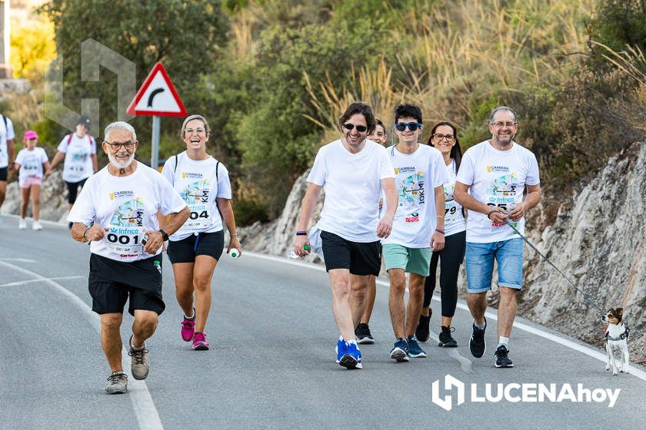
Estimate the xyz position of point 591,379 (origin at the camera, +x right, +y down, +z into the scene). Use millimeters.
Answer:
(1868, 1150, 11753)

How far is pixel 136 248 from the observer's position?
10.9 m

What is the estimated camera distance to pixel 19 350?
43.7ft

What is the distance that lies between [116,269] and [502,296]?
331 cm

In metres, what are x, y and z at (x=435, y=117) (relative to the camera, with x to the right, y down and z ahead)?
(1.72, -1.50, 25.72)

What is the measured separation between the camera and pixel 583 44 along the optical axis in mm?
24740

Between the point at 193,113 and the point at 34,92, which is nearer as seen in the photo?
the point at 193,113

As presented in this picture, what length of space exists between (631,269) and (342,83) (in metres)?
16.5

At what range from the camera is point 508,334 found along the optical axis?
1258cm

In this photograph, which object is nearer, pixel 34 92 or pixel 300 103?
pixel 300 103

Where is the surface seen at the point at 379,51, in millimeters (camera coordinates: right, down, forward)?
(1075, -3107, 32050)

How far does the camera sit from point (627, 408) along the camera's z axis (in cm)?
1046

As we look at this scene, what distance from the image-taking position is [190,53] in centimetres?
3849

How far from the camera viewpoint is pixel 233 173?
33.5m

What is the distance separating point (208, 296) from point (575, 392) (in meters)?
3.75

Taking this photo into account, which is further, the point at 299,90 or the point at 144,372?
the point at 299,90

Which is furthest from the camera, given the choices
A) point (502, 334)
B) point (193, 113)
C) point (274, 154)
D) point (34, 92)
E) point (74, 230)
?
point (34, 92)

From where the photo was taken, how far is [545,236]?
18492 millimetres

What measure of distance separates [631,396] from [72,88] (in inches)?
1148

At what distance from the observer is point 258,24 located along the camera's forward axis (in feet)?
161

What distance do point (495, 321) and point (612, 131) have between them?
369 cm

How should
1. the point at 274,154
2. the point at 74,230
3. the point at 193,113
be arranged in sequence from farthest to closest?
the point at 193,113, the point at 274,154, the point at 74,230

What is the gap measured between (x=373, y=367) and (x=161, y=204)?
7.66 feet
